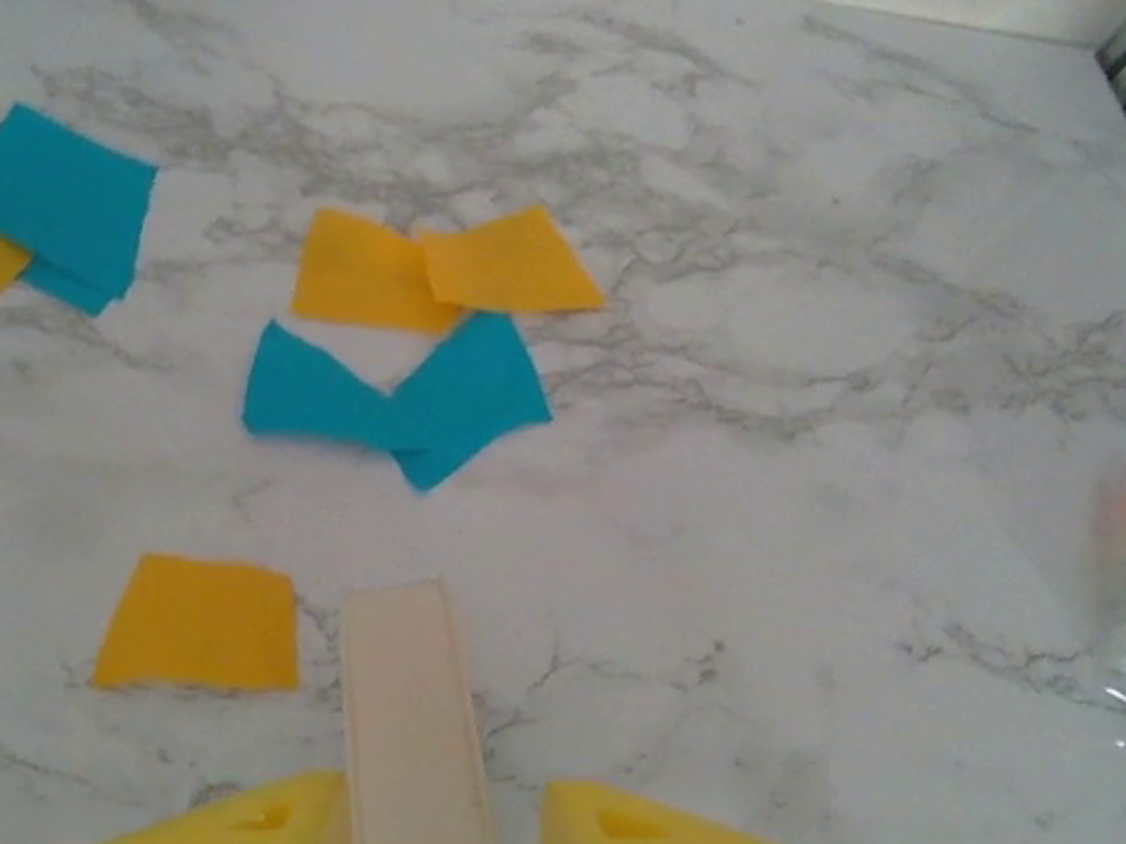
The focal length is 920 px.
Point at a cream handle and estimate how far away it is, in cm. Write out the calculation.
Location: (419, 716)
Edges: (353, 812), (488, 799)
Size in the image = sqrt((488 - 353)**2 + (812 - 799)**2) = 136 px
Real size ~ 1.3 cm
Distance = focal length * real size / size in the image = 920 * 1.3 / 136 = 8.8 cm
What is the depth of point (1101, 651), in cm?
31.1
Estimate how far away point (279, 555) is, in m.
0.277
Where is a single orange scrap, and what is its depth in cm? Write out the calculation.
Location: (197, 623)
Edges: (111, 621), (296, 624)
Size in the image = sqrt((296 - 111)**2 + (624 - 621)**2) = 185 px
Real size ~ 5.2 cm
Distance = focal length * real size / size in the image = 920 * 5.2 / 185 = 25.9 cm
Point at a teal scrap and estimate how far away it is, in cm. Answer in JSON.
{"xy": [68, 202], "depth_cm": 31.9}
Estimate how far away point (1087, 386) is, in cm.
37.2
